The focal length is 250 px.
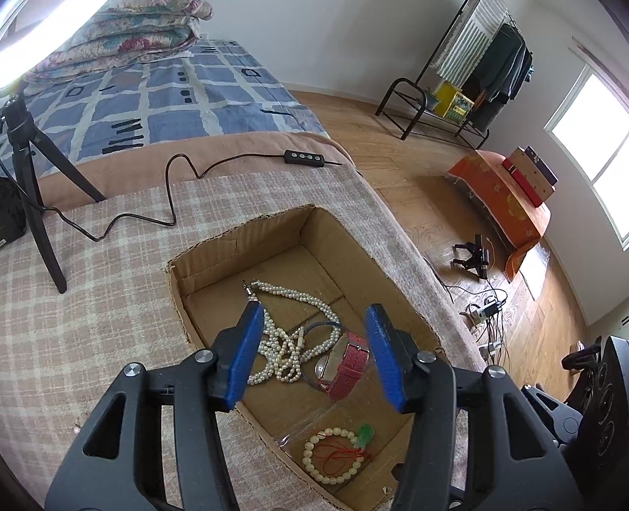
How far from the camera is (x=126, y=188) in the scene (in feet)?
0.82

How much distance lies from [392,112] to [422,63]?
0.56m

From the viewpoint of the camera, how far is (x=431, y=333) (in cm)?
21.8

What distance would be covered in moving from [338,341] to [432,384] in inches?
7.09

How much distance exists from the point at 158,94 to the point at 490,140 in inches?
117.43

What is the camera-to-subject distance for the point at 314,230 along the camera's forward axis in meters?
0.27

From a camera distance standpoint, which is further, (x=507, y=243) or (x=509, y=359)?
(x=507, y=243)

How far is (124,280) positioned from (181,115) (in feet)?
1.21

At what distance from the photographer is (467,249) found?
3.205 ft

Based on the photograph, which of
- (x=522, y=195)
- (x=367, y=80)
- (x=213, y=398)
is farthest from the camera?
(x=367, y=80)

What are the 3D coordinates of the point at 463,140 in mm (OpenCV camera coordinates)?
(1734, -1304, 2305)

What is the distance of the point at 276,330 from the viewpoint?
0.715 feet

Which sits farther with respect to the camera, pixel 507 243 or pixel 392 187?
pixel 507 243

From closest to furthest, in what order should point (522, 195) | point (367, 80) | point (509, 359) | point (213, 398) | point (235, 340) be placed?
1. point (213, 398)
2. point (235, 340)
3. point (509, 359)
4. point (522, 195)
5. point (367, 80)

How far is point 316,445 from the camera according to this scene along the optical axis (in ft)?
0.57

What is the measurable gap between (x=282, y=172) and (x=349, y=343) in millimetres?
265

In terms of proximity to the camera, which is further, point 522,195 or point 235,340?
point 522,195

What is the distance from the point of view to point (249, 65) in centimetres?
68.2

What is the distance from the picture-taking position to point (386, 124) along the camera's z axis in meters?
1.57

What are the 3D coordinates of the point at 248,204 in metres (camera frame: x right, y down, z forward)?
(-0.083, -0.063, 0.302)

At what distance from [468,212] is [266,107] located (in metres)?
1.29

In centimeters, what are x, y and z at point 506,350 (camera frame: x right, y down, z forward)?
(82.8, 42.1, 79.4)

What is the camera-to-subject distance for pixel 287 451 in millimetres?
165
